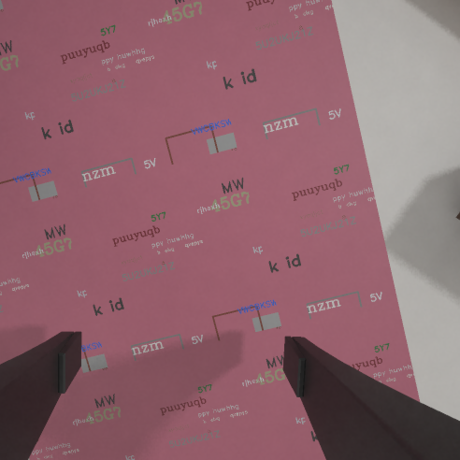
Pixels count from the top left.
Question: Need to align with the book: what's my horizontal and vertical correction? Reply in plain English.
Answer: Translate 0.8 cm to the left and 4.4 cm up.

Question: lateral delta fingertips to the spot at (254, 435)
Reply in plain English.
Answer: 2.7 cm to the right to line up with the spot at (254, 435).

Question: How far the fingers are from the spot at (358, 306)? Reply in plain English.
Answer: Roughly 6.8 cm.

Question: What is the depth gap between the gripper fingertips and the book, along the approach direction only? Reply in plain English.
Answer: The book is 2.5 cm ahead.

